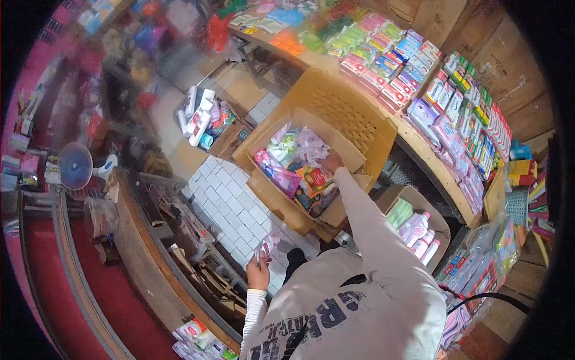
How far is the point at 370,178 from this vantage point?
0.68 meters

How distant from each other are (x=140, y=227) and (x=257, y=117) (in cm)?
124.2

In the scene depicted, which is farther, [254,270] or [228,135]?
[228,135]

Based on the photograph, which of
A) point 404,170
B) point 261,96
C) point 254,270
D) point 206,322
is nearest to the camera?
point 254,270

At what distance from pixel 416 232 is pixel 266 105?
4.727ft

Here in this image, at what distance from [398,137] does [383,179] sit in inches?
24.77

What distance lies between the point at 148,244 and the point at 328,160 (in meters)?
0.93

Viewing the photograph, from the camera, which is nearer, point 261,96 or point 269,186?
point 269,186

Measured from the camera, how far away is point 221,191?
4.878ft

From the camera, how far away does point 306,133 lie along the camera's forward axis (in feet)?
2.58

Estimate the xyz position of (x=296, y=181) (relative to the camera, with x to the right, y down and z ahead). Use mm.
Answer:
(64, 7, 709)

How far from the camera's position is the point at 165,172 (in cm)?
149.8

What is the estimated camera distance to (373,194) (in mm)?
789

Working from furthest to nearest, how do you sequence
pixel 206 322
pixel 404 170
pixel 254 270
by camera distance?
pixel 404 170 > pixel 206 322 > pixel 254 270

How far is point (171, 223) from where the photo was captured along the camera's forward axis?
38.39 inches

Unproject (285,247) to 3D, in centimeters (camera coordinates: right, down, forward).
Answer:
(4.1, 52.5, 135.4)

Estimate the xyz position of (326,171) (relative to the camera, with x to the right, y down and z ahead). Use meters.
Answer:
(0.198, -0.034, 0.771)

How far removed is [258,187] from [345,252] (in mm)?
610

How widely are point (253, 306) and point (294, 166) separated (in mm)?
560

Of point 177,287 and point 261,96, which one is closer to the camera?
point 177,287

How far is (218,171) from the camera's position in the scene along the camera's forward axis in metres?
1.52

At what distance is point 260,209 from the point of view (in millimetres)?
1417

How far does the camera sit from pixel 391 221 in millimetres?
508
